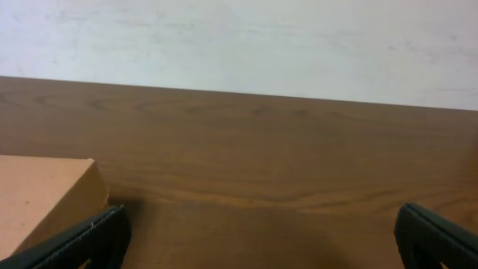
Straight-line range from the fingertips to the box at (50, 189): 17.2cm.
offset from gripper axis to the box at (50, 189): 14.6cm to the left, 4.6cm down.
